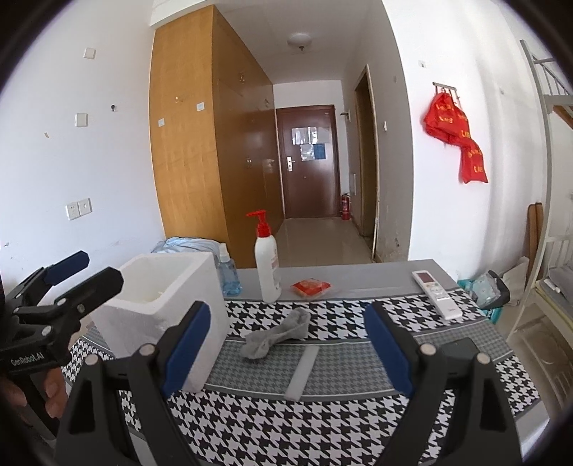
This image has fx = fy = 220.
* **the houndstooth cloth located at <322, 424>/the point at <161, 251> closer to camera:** the houndstooth cloth located at <322, 424>
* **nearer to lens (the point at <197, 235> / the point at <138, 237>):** the point at <138, 237>
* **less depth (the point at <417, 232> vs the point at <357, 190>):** the point at <417, 232>
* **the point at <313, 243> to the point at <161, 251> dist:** 6ft
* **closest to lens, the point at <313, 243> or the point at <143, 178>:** the point at <143, 178>
